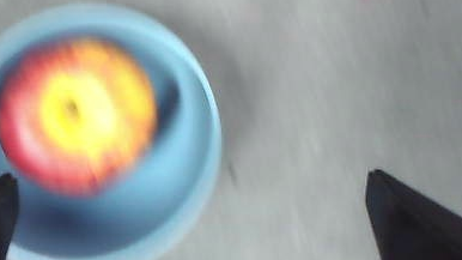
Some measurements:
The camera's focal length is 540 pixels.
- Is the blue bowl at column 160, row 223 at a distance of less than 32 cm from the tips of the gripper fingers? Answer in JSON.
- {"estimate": true}
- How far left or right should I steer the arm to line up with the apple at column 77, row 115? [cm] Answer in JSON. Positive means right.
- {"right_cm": -5.1}
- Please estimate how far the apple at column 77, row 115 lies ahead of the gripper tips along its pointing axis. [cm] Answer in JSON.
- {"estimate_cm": 10.7}
